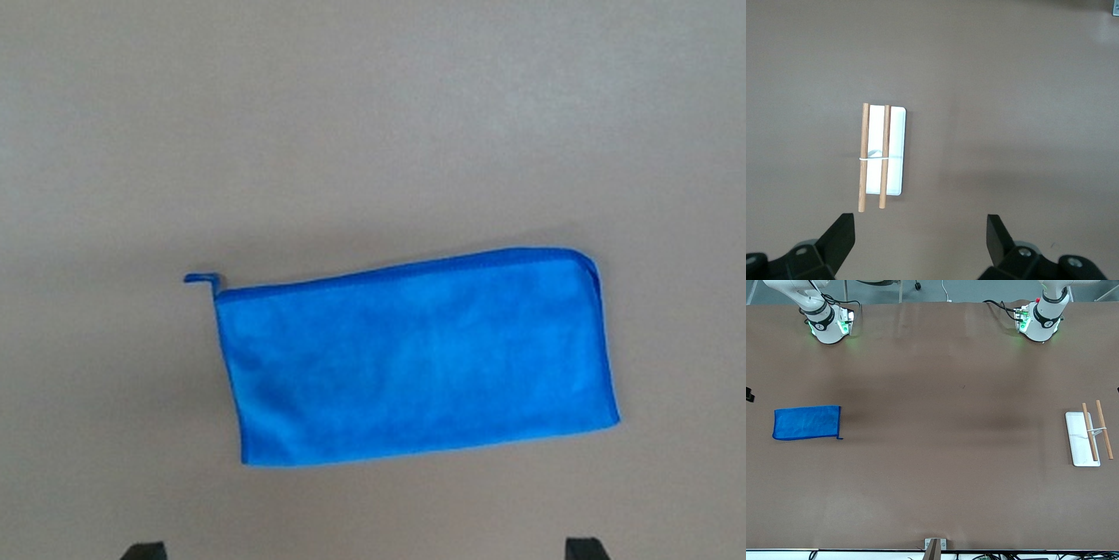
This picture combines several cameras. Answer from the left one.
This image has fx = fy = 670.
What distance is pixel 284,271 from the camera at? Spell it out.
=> five hundred fifteen millimetres
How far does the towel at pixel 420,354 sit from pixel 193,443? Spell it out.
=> one hundred ninety-nine millimetres
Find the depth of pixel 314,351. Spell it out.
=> five hundred twenty-five millimetres
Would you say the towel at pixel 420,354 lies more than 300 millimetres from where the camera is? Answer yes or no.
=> yes
